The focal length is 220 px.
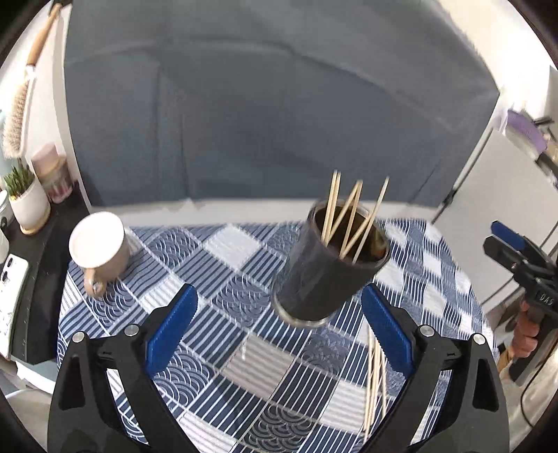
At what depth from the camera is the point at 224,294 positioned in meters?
0.307

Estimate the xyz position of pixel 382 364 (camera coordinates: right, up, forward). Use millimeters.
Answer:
(174, -229, 272)

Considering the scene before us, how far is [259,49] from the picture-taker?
23.4 cm

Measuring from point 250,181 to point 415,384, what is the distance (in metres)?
0.419

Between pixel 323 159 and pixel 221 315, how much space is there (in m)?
0.354

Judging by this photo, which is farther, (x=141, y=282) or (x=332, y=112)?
(x=332, y=112)

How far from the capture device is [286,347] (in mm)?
271

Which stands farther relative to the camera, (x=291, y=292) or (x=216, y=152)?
(x=216, y=152)

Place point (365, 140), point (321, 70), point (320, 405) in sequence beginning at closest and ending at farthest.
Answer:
point (320, 405)
point (321, 70)
point (365, 140)

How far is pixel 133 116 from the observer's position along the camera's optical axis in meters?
0.251

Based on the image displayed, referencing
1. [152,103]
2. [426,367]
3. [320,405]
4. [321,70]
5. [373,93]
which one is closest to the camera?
[426,367]

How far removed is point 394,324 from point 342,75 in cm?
37.9

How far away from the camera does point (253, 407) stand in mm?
199

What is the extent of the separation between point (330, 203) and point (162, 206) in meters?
0.343

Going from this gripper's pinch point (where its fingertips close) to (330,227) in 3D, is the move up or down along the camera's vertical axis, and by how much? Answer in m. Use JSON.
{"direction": "up", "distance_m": 0.035}

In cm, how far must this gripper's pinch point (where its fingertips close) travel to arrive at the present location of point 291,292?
15.0

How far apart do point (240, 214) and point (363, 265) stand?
1.096ft

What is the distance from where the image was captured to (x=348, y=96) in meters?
0.325

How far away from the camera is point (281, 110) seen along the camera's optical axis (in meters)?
0.324

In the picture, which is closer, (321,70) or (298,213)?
(321,70)

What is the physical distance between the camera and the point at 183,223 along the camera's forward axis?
450mm

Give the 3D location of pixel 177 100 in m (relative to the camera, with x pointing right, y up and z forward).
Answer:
(-0.155, 0.195, 0.261)

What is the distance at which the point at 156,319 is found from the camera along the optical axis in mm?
75

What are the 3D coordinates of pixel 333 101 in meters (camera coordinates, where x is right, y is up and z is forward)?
(0.100, 0.226, 0.330)

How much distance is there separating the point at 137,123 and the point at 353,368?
51.8cm

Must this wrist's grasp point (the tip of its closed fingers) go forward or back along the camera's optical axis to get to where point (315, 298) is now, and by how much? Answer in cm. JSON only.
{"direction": "forward", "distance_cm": 11.5}

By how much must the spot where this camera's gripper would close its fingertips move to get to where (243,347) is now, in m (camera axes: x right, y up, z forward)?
(-0.047, -0.130, 0.127)
